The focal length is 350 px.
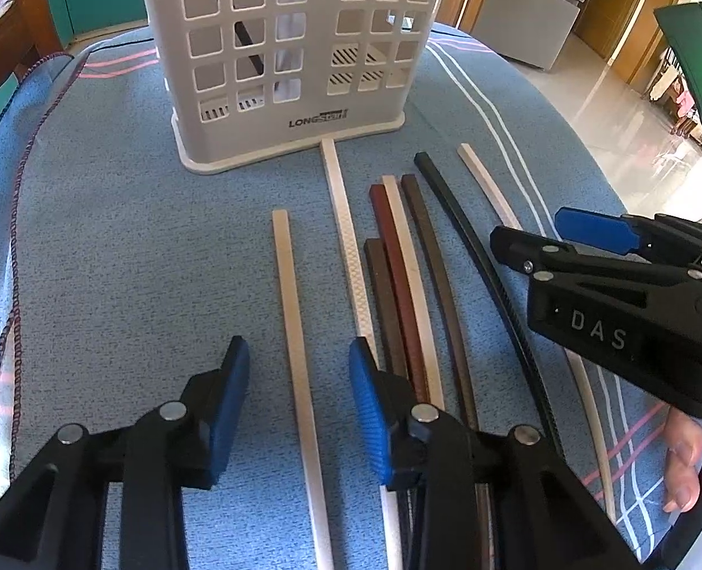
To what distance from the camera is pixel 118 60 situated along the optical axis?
0.548 feet

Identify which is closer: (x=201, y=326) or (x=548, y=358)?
(x=201, y=326)

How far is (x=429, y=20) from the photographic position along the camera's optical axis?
130 mm

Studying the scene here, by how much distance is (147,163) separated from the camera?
14.6cm

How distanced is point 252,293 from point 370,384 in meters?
0.06

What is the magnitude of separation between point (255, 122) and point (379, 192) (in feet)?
0.22

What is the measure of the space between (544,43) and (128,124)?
75.29 inches

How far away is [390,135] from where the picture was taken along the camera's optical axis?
18.8 centimetres

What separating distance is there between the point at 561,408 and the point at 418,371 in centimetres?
7.8

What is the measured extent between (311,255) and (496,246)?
0.287 feet

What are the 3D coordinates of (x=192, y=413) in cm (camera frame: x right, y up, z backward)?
(-3.7, -3.2, -7.4)

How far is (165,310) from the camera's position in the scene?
0.12 metres

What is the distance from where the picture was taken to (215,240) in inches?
5.46

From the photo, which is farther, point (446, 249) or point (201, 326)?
point (446, 249)

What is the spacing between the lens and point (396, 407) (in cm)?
8.6

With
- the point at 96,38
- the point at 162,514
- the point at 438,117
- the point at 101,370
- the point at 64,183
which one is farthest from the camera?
the point at 96,38

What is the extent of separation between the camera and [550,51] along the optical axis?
1.28 meters

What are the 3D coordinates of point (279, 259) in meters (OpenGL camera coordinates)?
(-0.029, 0.011, -0.140)

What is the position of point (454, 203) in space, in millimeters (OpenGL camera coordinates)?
(54, 41, -170)

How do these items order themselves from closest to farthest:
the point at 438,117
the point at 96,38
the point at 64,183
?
the point at 64,183 < the point at 438,117 < the point at 96,38

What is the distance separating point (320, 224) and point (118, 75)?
17.8 cm

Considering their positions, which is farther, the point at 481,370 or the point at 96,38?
the point at 96,38

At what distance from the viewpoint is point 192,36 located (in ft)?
0.30
